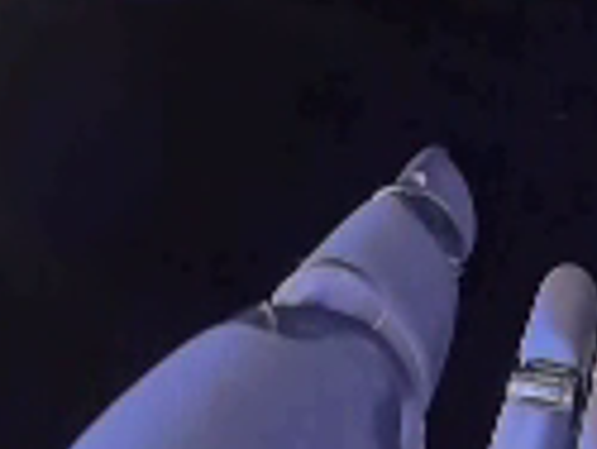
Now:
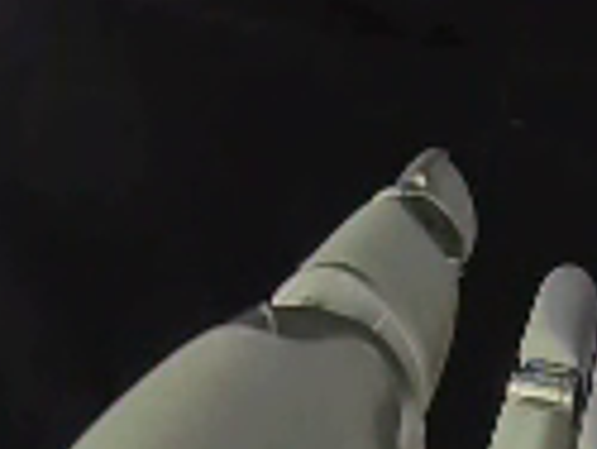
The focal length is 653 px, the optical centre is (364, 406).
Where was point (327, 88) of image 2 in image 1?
[365, 71]
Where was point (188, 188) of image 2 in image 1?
[228, 165]
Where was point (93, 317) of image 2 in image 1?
[132, 288]
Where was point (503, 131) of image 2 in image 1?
[538, 118]
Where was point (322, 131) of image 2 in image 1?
[360, 112]
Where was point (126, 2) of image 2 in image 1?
out of view
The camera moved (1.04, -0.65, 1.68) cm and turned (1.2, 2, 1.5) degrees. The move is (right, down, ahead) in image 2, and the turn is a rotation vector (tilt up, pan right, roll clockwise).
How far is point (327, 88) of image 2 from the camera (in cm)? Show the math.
In image 1: (365, 71)
Lens distortion: too large to triangulate
Depth by eye: about 69.1 cm
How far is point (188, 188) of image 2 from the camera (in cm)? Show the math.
In image 1: (228, 165)
Lens distortion: too large to triangulate
Depth by eye: about 70.8 cm
